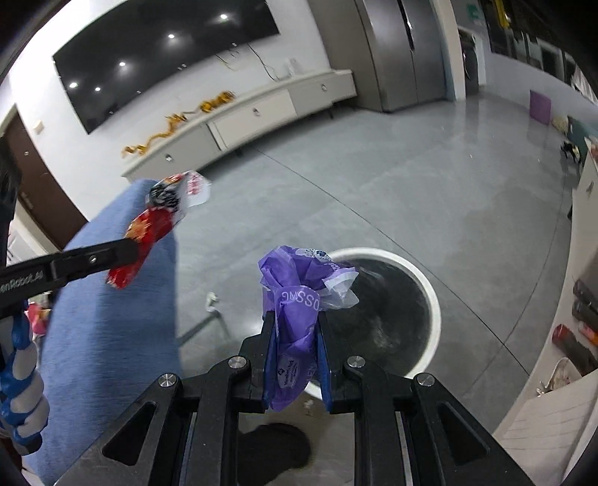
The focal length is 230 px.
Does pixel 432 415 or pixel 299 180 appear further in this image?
pixel 299 180

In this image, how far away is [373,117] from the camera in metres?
1.44

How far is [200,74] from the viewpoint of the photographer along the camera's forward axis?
3.693 feet

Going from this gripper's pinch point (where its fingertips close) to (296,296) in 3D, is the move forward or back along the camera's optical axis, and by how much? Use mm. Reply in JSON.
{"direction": "back", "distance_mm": 25}

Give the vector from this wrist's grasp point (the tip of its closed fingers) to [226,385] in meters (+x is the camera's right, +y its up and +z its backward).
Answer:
(-0.024, -0.005, 0.064)

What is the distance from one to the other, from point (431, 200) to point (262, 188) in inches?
31.76

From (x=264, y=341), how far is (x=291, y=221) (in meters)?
0.83

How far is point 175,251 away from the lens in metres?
0.41

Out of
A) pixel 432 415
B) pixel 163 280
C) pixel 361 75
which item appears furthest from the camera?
pixel 361 75

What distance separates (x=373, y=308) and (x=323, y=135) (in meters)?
1.33

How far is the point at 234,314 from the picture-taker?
695 millimetres

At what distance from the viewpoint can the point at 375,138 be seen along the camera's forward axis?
1.19m

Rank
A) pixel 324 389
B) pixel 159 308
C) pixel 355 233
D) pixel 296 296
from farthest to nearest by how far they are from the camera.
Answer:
pixel 355 233 → pixel 159 308 → pixel 296 296 → pixel 324 389

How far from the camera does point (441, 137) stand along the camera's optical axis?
1.05 m

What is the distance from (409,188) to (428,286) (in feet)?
2.23

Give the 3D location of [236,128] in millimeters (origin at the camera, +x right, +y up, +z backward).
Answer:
(-387, 866, -1302)

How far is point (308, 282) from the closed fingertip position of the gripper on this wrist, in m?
0.03

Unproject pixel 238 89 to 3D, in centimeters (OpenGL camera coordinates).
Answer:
(-42.4, 127.3, -132.8)

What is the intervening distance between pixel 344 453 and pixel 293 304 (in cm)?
49.9

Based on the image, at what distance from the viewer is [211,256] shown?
90.6 centimetres

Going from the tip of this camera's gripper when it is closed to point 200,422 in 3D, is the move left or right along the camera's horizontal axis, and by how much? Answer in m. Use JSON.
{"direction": "left", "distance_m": 0.029}

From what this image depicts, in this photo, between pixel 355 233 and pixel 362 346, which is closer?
pixel 362 346

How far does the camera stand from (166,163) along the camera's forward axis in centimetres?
120.3

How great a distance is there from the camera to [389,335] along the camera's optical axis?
46.4cm

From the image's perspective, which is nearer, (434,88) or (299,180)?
(299,180)

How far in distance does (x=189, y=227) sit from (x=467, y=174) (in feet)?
4.67

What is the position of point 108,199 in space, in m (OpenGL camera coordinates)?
(-1.460, 0.470, -1.311)
